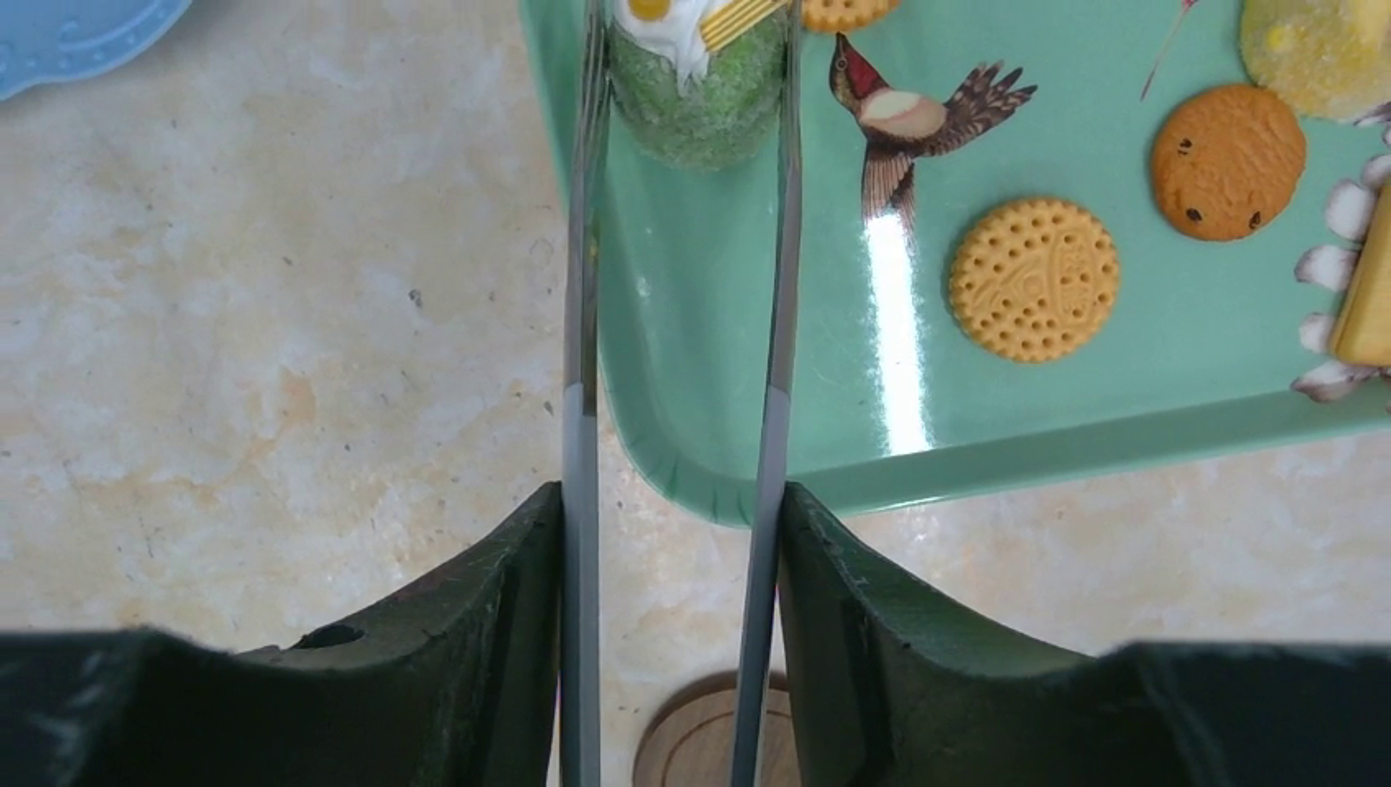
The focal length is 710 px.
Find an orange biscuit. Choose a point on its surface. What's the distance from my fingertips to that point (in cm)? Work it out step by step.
Where the fingertips would meet: at (677, 496), depth: about 14.9 cm
Orange biscuit: at (1229, 143), depth: about 20.0 cm
Forward = object depth - fingertip depth = 20.0 - 14.9 = 5.1 cm
Right of the fingertips: about 15.6 cm
Down from the fingertips: about -9.3 cm
Straight-line distance = sqrt(forward^2 + right^2 + down^2) = sqrt(5.1^2 + 15.6^2 + (-9.3)^2) = 18.9 cm
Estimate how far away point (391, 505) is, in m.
0.250
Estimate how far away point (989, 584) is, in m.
0.246
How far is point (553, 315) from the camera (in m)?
0.233
